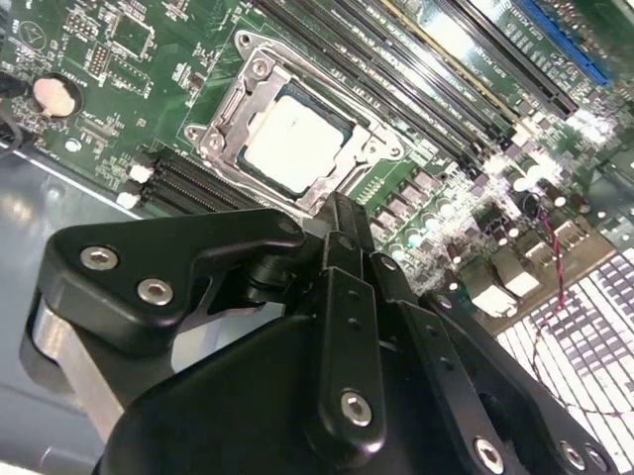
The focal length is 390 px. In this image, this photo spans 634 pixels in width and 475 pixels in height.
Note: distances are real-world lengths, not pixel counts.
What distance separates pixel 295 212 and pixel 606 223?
170mm

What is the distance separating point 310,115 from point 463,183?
0.317 ft

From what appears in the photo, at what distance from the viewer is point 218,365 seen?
0.07m

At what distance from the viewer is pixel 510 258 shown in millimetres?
238

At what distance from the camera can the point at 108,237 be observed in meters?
0.08

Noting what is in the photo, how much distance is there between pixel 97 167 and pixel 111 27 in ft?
0.26

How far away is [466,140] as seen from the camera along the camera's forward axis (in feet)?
0.68

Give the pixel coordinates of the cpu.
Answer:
[295,143]

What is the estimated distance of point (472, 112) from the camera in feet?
0.65

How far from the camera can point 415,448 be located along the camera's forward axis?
6.8 centimetres

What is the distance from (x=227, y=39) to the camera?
18.6 centimetres

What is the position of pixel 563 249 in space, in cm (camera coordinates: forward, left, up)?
(22.9, -14.6, -0.9)

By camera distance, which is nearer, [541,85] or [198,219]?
[198,219]

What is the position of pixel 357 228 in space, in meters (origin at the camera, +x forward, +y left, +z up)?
(0.141, -0.015, 0.003)

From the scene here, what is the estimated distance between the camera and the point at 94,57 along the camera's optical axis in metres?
0.19

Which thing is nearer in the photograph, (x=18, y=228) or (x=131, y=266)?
(x=131, y=266)

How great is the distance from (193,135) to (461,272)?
187mm

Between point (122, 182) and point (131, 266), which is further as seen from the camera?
point (122, 182)
